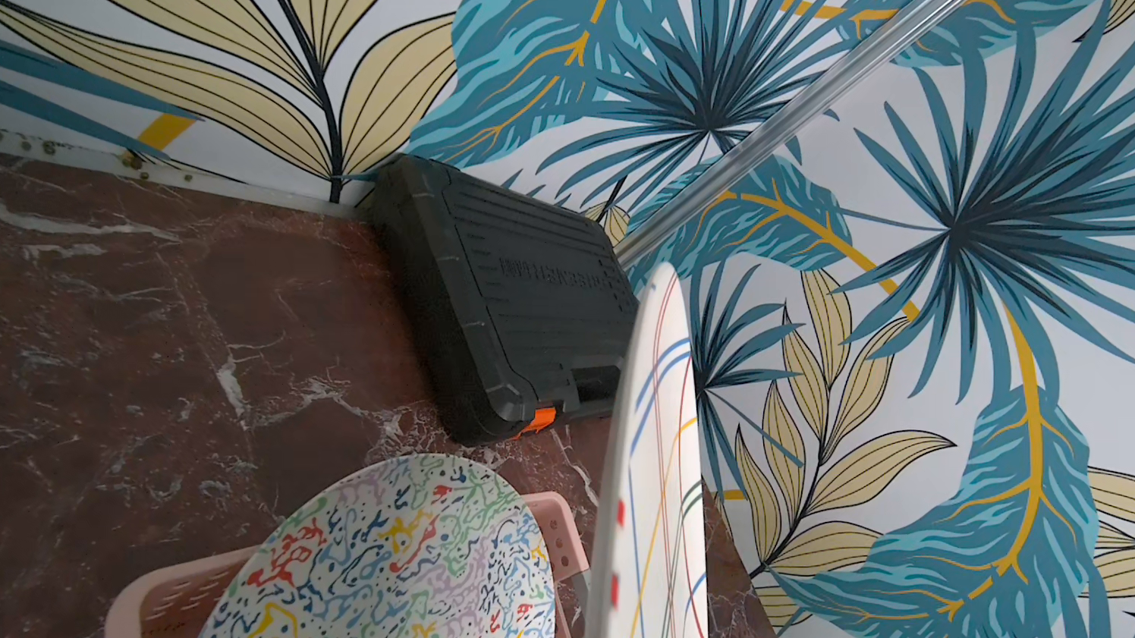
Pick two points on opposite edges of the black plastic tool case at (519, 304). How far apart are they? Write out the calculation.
Real size ≈ 26.8 cm
Edges: (475, 178), (560, 419)
Size in the image = √((560 - 475)² + (419 - 178)²) = 256 px
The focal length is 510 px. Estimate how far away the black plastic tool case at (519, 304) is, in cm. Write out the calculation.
Depth = focal length · real size / size in the image = 510 · 26.8 / 256 = 53.4 cm
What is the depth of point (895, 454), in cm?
73.0
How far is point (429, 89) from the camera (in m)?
0.468
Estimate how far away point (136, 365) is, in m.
0.321
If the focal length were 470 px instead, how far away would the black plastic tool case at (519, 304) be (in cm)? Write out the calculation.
Depth = focal length · real size / size in the image = 470 · 26.8 / 256 = 49.2 cm
